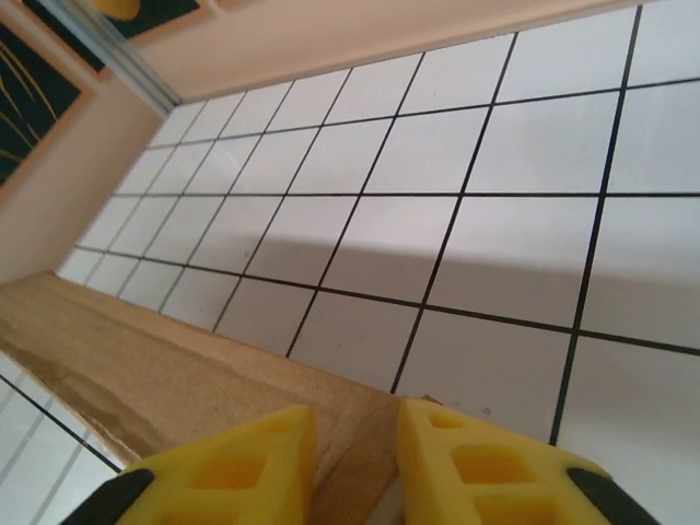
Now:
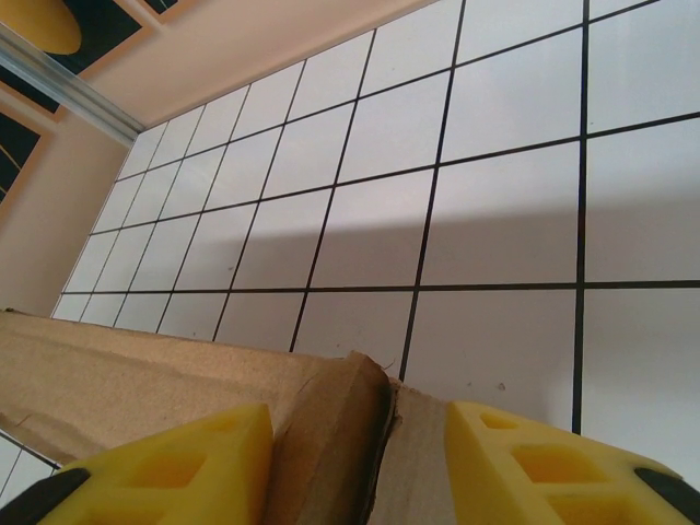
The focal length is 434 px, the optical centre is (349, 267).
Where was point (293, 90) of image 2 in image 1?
[335, 95]
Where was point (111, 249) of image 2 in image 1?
[131, 214]
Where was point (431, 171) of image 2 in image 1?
[455, 199]
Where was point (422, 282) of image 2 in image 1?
[429, 302]
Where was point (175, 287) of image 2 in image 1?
[189, 262]
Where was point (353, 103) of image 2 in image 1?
[391, 119]
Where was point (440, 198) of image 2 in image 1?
[457, 228]
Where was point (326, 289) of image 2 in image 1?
[336, 291]
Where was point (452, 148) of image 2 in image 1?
[478, 181]
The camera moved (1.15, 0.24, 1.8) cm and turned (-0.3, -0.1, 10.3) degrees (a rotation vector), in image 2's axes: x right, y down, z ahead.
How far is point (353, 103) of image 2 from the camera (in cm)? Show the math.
In image 1: (391, 119)
Lens distortion: small
With the camera's turn undone = (391, 119) rotated by (0.3, 0.1, -10.3) degrees = (364, 111)
Disparity in x = 364 − 353 = 11 px
Pixels from centre = 364 − 349 = 15 px
Depth = (focal length × move right − pixels from centre × move ahead) ÷ disparity = (434 × 1.15 − 15 × 1.8) ÷ 11 = (499.1 − 27) ÷ 11 = 472.1 ÷ 11 = 42.9 cm
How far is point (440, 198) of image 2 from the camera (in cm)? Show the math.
In image 1: (457, 228)
Lens distortion: small
With the camera's turn undone = (457, 228) rotated by (0.3, 0.1, -10.3) degrees = (449, 207)
Disparity in x = 449 − 440 = 9 px, too small to triangulate
Depth by eye ≈ 31.3 cm
